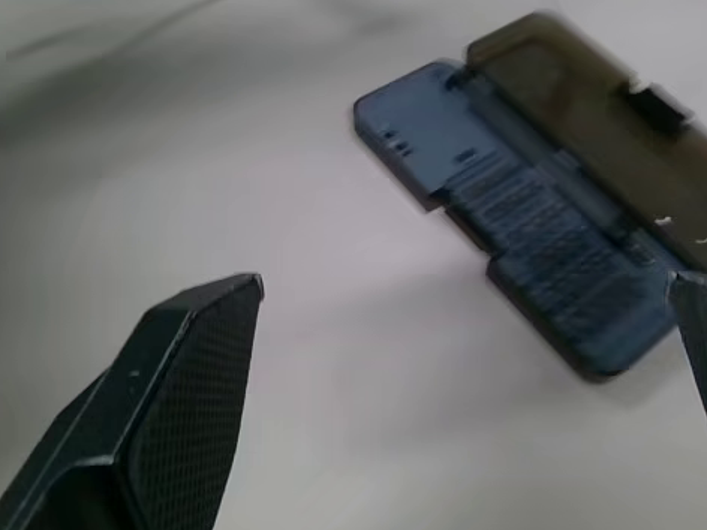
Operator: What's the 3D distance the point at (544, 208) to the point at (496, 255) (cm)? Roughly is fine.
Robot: approximately 4 cm
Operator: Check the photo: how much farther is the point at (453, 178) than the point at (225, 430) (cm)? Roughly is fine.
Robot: approximately 23 cm
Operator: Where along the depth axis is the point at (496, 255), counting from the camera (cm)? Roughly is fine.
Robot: approximately 29 cm
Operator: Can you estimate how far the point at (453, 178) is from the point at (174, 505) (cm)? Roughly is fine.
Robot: approximately 27 cm
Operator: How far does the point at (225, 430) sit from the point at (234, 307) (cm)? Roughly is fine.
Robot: approximately 2 cm
